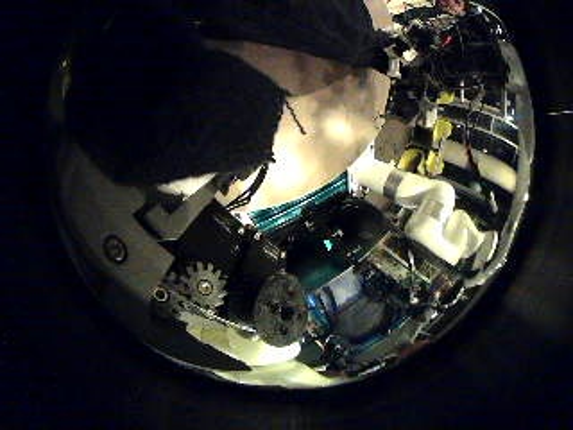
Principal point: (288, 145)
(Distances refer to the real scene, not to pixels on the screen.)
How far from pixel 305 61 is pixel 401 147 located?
2.708 m

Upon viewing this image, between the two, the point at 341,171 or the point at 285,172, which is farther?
the point at 341,171

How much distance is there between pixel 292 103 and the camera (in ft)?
0.716

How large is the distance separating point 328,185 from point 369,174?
0.131 meters

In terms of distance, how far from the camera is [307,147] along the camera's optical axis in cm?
25.2

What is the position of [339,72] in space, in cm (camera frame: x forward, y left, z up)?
(24.0, -10.0, 14.4)

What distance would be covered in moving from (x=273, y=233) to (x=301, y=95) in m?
0.378

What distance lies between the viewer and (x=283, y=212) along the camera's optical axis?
1.149 ft

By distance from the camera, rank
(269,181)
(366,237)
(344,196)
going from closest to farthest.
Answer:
(269,181), (366,237), (344,196)

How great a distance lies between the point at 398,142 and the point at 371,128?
2.240m

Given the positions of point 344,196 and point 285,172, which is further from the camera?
point 344,196

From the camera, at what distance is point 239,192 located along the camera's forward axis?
21.8 centimetres

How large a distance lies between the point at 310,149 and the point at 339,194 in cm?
27.3

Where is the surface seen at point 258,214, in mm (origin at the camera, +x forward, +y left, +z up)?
(317, 76, -175)

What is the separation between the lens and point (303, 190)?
0.276 m

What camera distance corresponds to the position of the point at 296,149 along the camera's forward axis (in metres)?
0.243

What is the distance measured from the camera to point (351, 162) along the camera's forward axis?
0.321m

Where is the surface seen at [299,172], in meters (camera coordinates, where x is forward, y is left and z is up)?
(0.260, -0.022, -0.054)

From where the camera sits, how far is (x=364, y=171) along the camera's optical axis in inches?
15.13

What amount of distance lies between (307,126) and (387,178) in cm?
28.5

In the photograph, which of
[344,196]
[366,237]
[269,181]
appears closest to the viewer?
[269,181]

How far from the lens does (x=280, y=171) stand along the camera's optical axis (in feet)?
0.791
